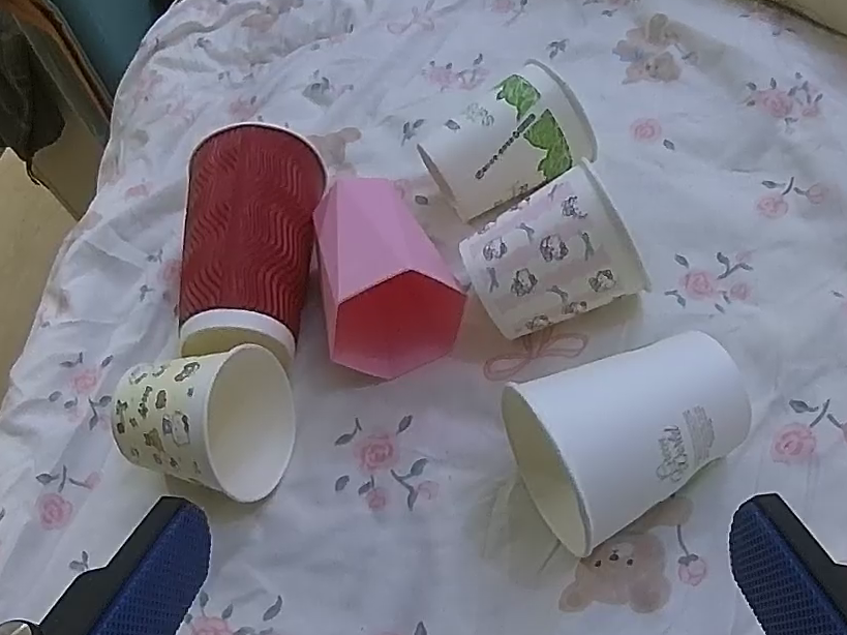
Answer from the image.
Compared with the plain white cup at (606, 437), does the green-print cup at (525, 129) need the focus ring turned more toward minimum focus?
no
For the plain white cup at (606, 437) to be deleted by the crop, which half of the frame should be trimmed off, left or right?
right
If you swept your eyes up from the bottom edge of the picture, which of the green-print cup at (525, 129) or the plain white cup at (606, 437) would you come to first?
the plain white cup
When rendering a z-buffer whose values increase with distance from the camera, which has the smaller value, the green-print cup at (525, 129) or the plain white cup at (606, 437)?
the plain white cup
